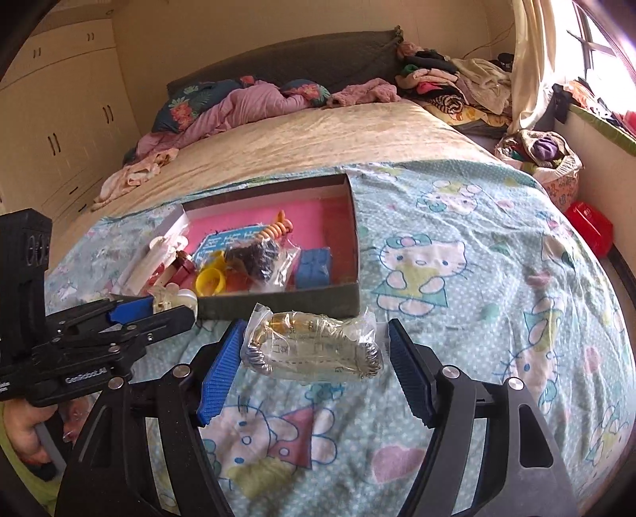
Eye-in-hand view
Q: box visible? (yes/no)
A: Yes.
